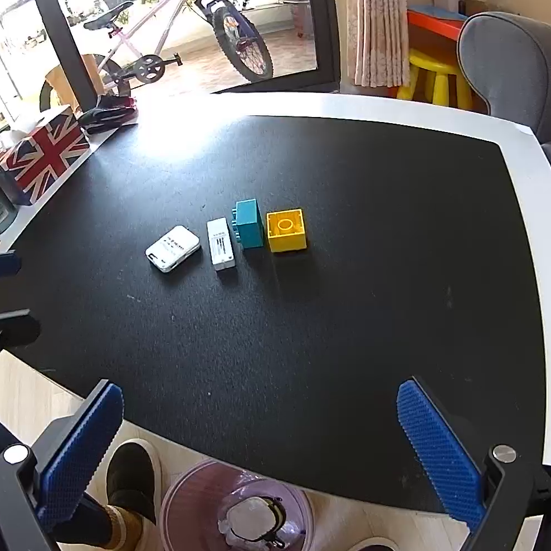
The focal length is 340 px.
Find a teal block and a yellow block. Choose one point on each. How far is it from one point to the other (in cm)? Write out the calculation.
Teal block: pixel (247, 219), depth ≈ 29.3 cm
Yellow block: pixel (287, 234), depth ≈ 28.5 cm
Gap in the image plane ≈ 3.7 cm
Depth gap = 29.3 - 28.5 = 0.8 cm
Distance = sqrt(gap in the image plane^2 + depth gap^2) = sqrt(3.7^2 + 0.8^2) = 3.8 cm
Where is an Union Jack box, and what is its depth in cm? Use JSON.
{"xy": [55, 144], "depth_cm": 47.2}
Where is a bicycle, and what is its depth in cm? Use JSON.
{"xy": [240, 41], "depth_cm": 140.3}
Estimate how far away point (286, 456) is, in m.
0.203
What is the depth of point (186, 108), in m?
0.547
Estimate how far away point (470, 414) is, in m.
0.191
